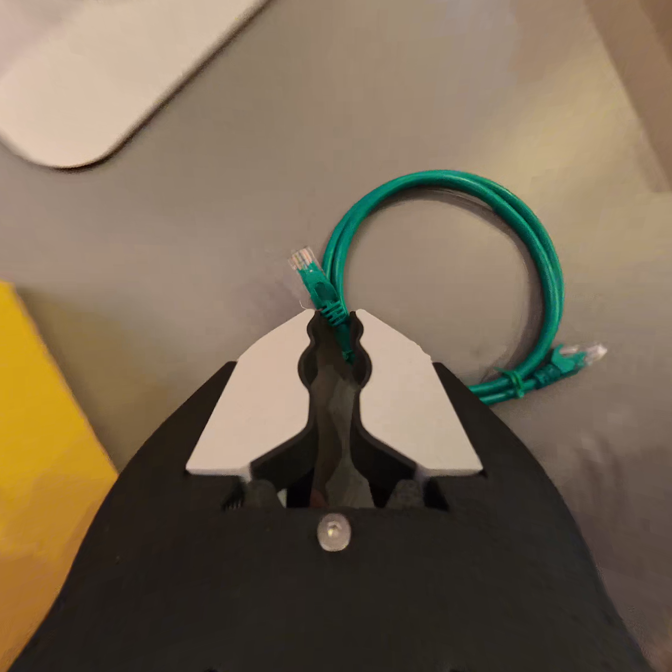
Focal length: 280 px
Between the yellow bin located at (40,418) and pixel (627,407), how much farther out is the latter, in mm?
46
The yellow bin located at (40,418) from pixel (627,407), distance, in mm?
294
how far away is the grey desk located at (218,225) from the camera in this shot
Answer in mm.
148
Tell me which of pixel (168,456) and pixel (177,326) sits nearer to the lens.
pixel (168,456)
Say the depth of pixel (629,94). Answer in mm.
163
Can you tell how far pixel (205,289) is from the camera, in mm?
147
